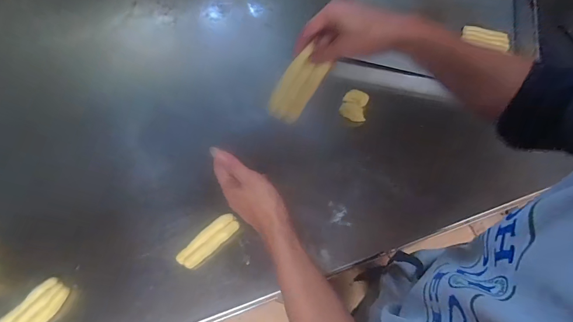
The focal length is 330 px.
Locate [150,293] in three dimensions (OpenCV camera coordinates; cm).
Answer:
(-21.2, 20.6, 50.8)

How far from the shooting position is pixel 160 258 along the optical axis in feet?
1.726

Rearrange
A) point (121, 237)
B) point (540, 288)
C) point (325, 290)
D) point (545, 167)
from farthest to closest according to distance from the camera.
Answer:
point (545, 167)
point (121, 237)
point (325, 290)
point (540, 288)

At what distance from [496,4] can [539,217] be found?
2.811ft

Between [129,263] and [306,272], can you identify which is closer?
[306,272]

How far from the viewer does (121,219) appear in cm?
58.1

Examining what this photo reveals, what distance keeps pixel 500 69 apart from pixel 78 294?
0.663m

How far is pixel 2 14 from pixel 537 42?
152.7 centimetres

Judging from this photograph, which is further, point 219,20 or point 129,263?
point 219,20

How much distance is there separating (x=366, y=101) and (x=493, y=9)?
0.570m

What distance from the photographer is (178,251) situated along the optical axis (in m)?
0.531

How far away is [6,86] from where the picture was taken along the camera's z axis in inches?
46.50

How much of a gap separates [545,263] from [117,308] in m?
0.536

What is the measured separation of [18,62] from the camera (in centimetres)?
116.1

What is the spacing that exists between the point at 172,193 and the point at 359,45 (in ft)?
1.356

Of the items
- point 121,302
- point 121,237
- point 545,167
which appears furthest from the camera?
point 545,167

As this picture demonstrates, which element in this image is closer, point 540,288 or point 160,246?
point 540,288

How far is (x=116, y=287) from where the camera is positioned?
0.509m

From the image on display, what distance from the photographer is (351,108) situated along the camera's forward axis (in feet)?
2.172

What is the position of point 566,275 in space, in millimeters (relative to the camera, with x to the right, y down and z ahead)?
(185, 76, 216)

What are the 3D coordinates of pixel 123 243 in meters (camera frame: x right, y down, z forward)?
(-0.273, 0.139, 0.549)

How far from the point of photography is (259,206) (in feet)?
1.286

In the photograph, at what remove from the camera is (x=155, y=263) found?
0.523 meters
